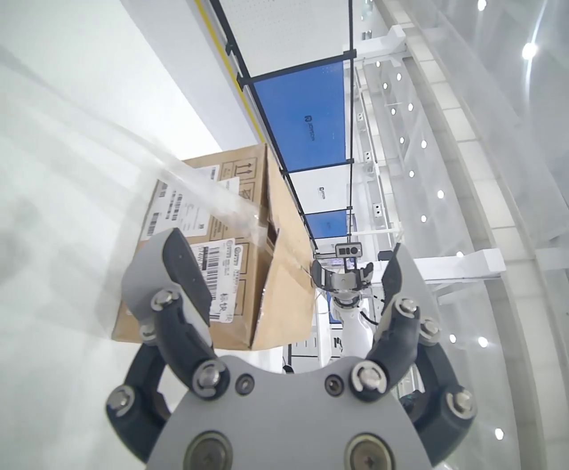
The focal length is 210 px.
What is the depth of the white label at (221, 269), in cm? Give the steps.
Real span ≈ 8.0 cm
Opposite edges: (214, 241), (233, 314)
Span in the image = √((233 − 214)² + (314 − 241)²) = 75 px
Depth = focal length × real span / span in the image = 210 × 8.0 / 75 = 22.4 cm
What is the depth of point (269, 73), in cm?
214.2
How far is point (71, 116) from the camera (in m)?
0.198
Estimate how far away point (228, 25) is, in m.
1.747
